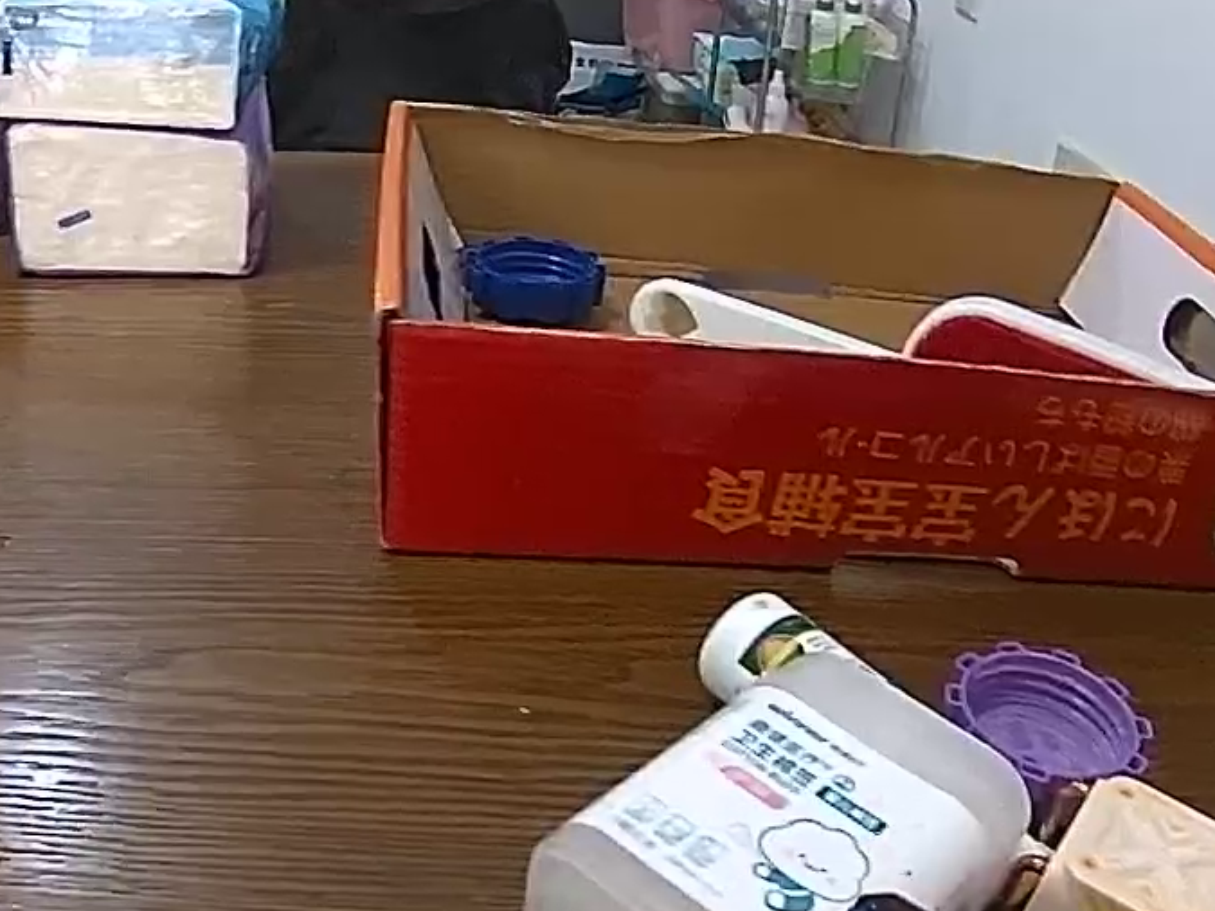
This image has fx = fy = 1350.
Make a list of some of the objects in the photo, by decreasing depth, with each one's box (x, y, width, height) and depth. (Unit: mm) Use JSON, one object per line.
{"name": "blue plastic lid", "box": [461, 236, 144, 92], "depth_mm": 497}
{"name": "purple plastic lid", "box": [943, 641, 211, 167], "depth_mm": 306}

